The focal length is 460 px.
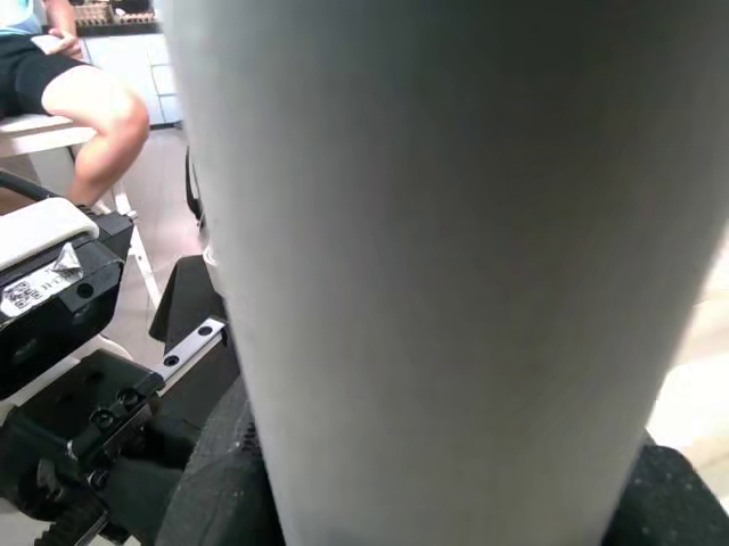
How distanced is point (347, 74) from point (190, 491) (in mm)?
56

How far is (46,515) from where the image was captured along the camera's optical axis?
0.517 feet

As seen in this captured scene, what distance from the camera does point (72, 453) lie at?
0.456 ft

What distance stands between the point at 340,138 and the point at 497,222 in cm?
1.6

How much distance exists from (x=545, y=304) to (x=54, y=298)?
13.1 centimetres

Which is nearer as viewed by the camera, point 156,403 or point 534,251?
point 534,251

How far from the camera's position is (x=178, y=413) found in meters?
0.17

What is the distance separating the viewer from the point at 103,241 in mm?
148

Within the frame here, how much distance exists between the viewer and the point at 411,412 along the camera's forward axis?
51 mm

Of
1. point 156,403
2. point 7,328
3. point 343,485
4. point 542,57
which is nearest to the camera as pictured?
point 542,57

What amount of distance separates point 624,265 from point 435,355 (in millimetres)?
20

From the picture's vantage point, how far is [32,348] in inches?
5.26

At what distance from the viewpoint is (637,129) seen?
3.9cm

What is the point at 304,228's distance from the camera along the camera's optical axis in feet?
0.15

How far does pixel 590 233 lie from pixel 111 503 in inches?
6.71

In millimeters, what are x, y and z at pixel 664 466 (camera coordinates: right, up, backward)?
(43, -28, -65)

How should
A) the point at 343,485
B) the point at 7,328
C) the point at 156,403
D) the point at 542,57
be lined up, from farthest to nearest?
the point at 156,403
the point at 7,328
the point at 343,485
the point at 542,57

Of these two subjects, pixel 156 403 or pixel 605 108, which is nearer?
pixel 605 108

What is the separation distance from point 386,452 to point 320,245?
2.7 centimetres

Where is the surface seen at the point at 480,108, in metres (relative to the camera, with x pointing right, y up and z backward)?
(0.009, 0.013, -0.037)

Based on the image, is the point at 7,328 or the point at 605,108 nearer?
the point at 605,108

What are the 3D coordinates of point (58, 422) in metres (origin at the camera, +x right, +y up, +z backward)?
(-0.097, -0.049, -0.146)

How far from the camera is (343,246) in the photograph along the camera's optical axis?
4.4 centimetres
